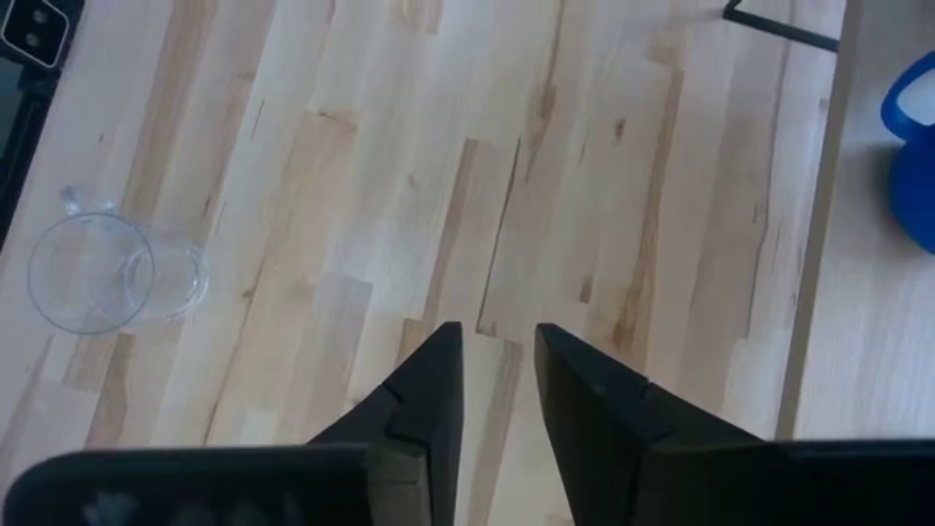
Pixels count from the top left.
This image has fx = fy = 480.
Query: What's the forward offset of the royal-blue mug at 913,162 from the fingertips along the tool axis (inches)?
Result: 5.8
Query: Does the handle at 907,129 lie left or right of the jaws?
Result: right
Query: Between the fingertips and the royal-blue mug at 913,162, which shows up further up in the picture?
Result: the royal-blue mug at 913,162
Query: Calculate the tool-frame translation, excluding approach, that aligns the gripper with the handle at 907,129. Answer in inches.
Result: right 8.6; up 1.3
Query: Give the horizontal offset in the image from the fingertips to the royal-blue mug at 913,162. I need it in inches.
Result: right 8.6
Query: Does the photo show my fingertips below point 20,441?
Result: no
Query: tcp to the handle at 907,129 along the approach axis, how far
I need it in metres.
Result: 0.158
